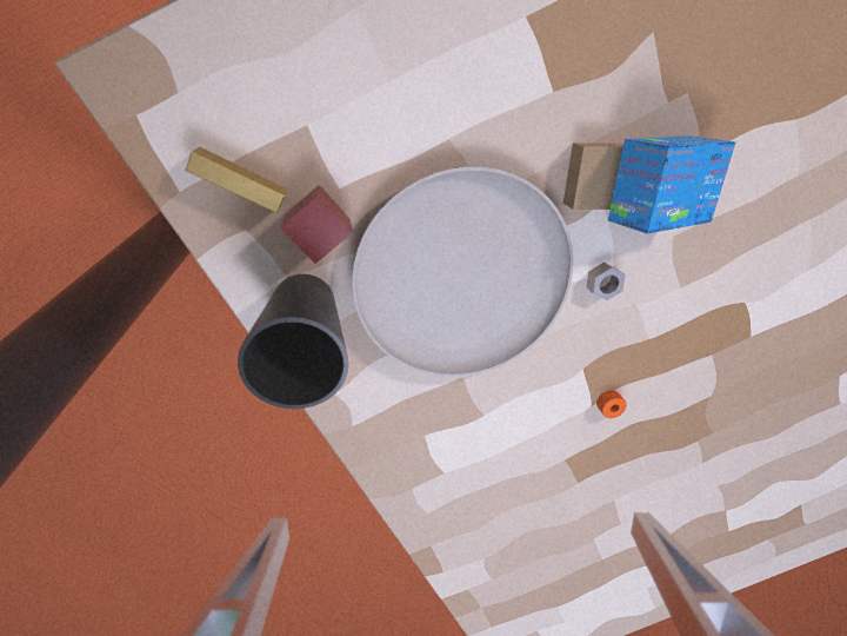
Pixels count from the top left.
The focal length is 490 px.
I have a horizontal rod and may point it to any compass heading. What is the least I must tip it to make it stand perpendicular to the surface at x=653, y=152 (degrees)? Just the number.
21
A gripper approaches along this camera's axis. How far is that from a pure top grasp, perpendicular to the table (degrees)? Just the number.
29
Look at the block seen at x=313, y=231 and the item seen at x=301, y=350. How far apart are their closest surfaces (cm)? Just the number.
1.8
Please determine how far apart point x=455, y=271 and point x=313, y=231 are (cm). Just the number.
11.8
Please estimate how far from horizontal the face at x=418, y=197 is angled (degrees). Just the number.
21
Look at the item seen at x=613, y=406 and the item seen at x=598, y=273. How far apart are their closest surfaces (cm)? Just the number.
10.7
